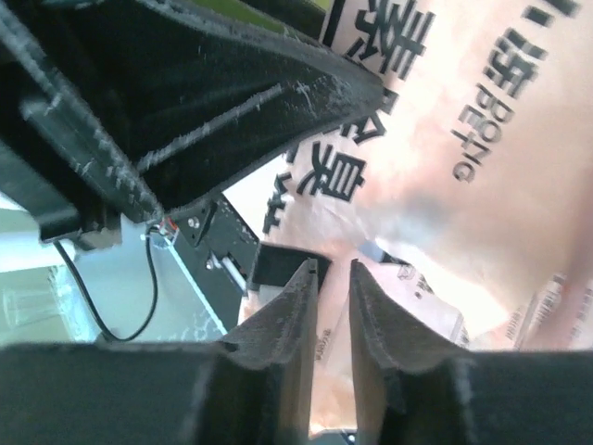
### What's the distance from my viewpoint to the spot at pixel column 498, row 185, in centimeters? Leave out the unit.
13.0

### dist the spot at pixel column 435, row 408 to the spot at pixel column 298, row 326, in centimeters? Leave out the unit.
5.3

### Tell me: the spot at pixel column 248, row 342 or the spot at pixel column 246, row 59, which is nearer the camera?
spot at pixel column 248, row 342

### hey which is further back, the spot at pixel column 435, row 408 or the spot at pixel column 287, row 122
spot at pixel column 287, row 122

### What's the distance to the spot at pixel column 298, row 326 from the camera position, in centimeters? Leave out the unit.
8.8

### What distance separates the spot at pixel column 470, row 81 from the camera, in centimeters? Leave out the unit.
12.0

